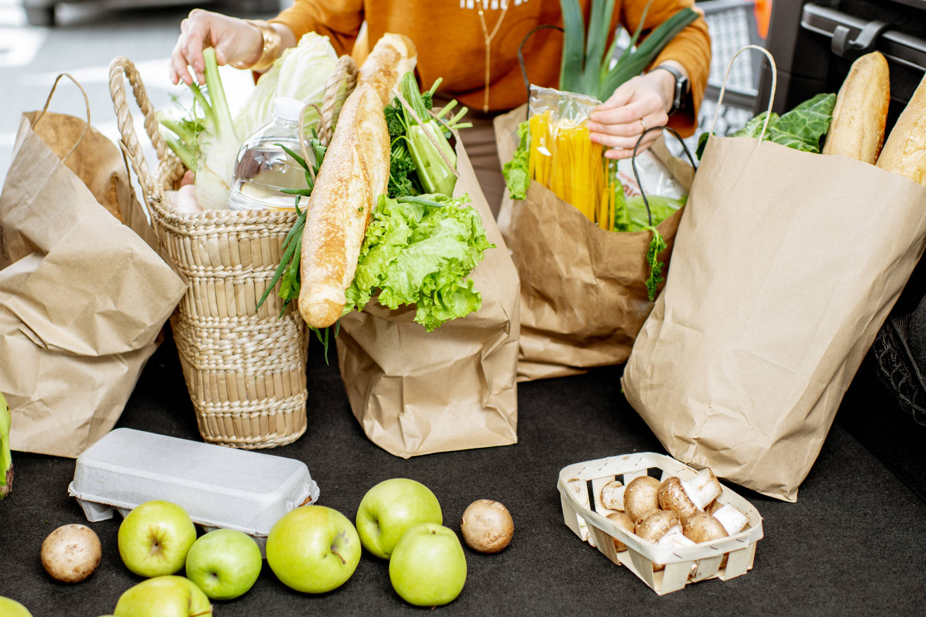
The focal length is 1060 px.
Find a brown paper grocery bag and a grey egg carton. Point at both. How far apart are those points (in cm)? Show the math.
Brown paper grocery bag: pixel (67, 290), depth ≈ 102.9 cm
Grey egg carton: pixel (188, 480), depth ≈ 95.7 cm
Offset in the image plane ≈ 21.9 cm
Depth offset = 102.9 - 95.7 = 7.2 cm
Distance = sqrt(offset in the image plane^2 + depth offset^2) = sqrt(21.9^2 + 7.2^2) = 23.1 cm
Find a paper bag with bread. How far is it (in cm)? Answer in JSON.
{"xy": [792, 270], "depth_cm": 97.6}
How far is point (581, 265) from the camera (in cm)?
117.1
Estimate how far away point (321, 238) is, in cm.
91.2
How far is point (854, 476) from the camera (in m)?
1.07
